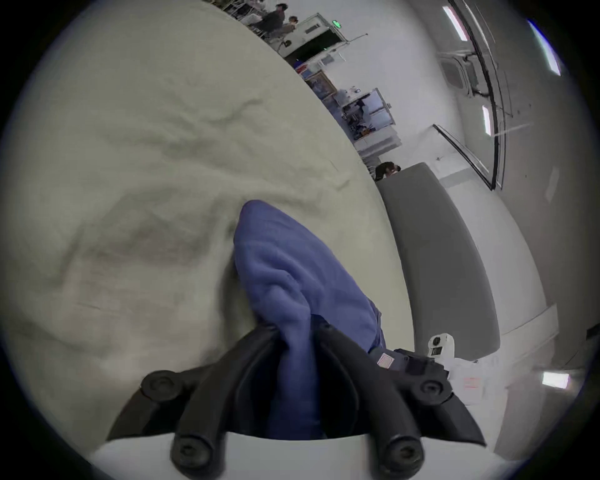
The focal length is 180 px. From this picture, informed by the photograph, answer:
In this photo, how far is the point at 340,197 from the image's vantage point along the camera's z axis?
0.37m

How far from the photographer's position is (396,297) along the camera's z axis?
0.56m

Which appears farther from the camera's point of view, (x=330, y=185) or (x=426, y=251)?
(x=426, y=251)

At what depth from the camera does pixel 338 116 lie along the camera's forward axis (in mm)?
5059

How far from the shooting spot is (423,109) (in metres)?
4.67

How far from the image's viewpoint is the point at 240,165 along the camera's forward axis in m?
0.16

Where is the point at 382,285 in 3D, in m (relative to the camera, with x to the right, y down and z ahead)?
(0.225, 0.122, 0.440)

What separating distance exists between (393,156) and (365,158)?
6.535 feet

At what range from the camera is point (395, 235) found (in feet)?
3.58

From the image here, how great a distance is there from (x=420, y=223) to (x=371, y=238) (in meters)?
0.79

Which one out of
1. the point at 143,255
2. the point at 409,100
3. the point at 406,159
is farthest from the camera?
the point at 406,159

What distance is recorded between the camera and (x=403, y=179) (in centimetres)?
123.5

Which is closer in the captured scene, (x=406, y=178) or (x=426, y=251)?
(x=426, y=251)

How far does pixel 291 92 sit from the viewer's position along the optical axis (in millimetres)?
414

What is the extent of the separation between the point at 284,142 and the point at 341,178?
0.23m

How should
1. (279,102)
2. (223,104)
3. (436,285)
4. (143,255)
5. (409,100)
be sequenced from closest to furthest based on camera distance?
(143,255), (223,104), (279,102), (436,285), (409,100)

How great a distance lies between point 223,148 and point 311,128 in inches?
13.23

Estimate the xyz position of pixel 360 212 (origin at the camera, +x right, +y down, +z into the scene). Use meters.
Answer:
(0.171, -0.082, 0.480)

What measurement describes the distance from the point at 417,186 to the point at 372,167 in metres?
5.94

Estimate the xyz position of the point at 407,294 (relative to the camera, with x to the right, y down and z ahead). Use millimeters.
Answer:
(613, 303, 862)

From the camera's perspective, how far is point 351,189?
493 mm

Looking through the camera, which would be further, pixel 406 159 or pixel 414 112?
pixel 406 159

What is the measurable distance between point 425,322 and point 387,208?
847mm
